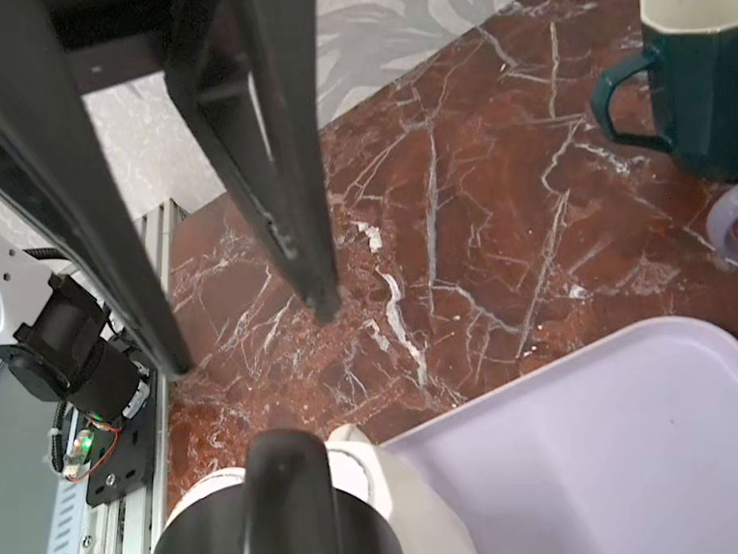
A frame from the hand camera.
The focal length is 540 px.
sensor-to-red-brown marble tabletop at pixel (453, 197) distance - 50 centimetres
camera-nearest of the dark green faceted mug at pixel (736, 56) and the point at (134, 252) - the point at (134, 252)
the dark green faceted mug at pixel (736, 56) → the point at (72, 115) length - 34 centimetres
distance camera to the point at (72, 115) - 8 centimetres
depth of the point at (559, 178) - 46 centimetres
